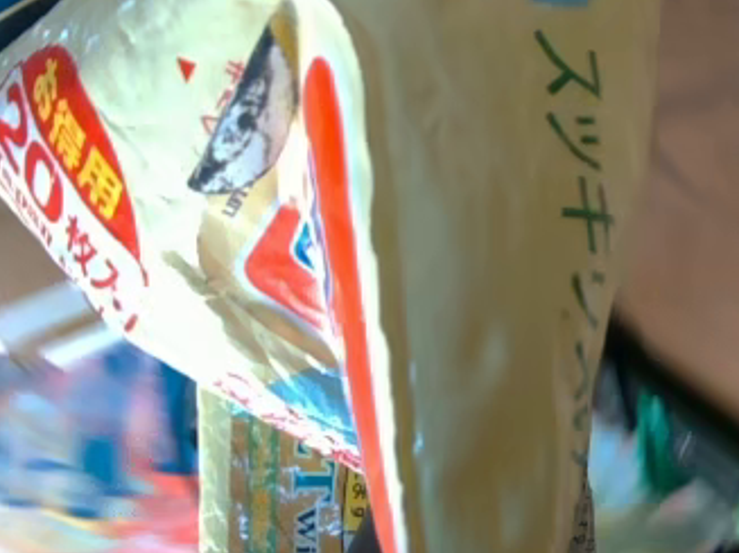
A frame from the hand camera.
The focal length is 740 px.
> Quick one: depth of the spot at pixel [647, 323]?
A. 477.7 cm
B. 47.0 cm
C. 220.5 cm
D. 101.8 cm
B
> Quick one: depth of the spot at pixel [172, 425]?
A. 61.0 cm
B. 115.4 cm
B
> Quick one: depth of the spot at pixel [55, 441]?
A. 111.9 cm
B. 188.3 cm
A
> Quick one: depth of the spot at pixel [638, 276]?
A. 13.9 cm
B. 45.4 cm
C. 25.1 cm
B
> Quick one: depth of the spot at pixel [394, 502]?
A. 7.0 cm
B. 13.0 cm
A
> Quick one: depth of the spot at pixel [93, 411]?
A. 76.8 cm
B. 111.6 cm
B
